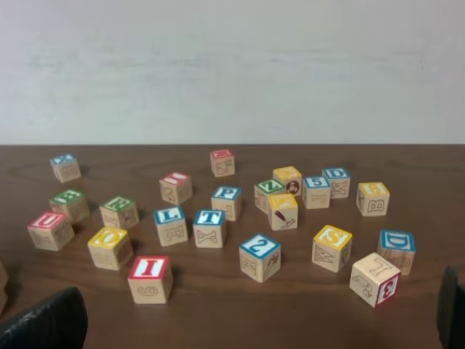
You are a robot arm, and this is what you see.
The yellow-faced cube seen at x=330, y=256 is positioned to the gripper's right.
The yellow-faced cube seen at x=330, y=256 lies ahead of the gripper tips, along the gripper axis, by twenty-one centimetres.
